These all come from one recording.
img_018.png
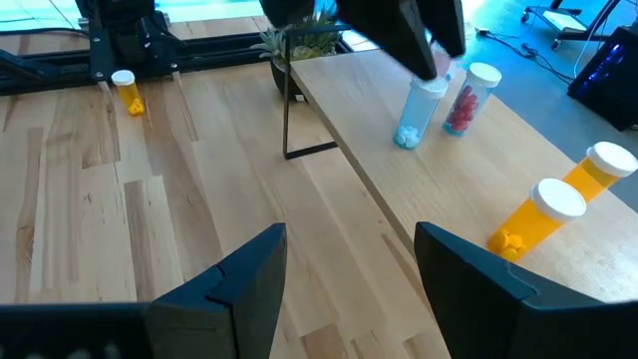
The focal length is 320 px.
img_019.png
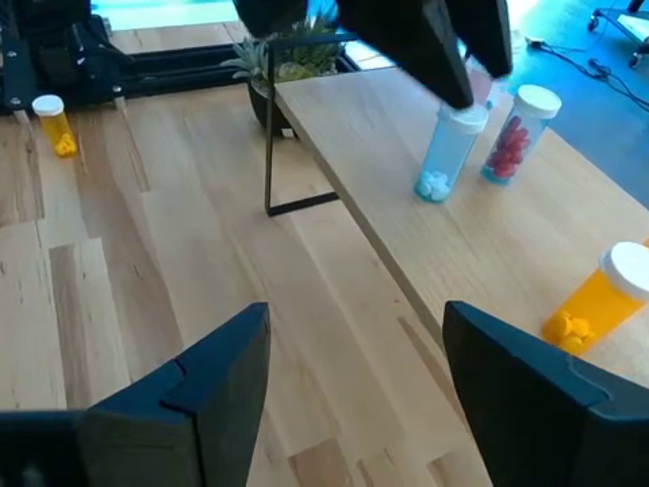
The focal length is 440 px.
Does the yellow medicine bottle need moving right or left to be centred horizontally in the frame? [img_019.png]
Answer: right
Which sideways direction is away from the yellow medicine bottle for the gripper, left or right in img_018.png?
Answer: right
